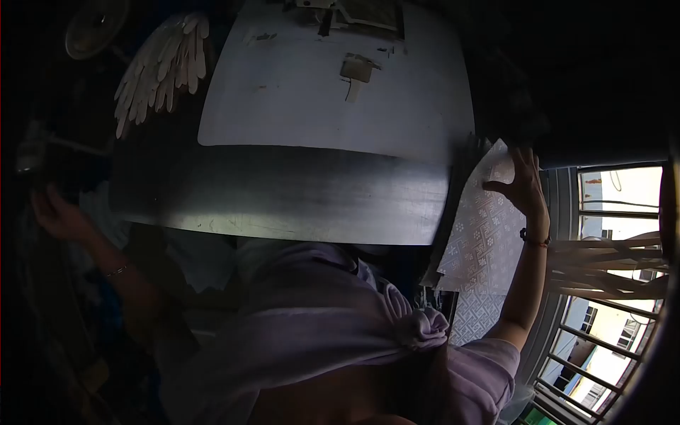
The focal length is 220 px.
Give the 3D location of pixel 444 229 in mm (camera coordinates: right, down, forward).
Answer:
(175, 31, 358)

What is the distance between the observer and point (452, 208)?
356 millimetres

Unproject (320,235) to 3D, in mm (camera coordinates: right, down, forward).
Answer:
(-39, 36, 333)

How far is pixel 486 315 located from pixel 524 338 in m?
0.217

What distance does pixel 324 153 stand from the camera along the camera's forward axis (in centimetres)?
32.2

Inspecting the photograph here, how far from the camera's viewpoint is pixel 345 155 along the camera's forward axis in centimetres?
32.9

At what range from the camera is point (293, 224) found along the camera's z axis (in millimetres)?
327

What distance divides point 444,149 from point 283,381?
1.362 ft

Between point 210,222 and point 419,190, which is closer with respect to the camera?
point 210,222

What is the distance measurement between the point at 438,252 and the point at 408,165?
0.532ft

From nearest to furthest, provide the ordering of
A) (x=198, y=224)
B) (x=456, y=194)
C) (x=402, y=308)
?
(x=402, y=308)
(x=198, y=224)
(x=456, y=194)

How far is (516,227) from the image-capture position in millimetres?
377

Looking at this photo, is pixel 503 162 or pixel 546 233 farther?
pixel 503 162

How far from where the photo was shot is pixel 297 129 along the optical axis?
0.312 metres

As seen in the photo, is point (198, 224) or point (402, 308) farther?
point (198, 224)

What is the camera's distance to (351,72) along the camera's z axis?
32.2 cm

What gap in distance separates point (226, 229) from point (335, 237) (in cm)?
17.7

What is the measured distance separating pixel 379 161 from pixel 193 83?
1.235ft

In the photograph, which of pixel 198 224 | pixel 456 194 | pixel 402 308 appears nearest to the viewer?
pixel 402 308

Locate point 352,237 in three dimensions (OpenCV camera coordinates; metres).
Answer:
(0.012, 0.040, 0.340)

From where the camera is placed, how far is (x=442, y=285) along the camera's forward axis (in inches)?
14.09

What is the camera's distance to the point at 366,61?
1.074 ft

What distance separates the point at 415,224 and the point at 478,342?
224 mm
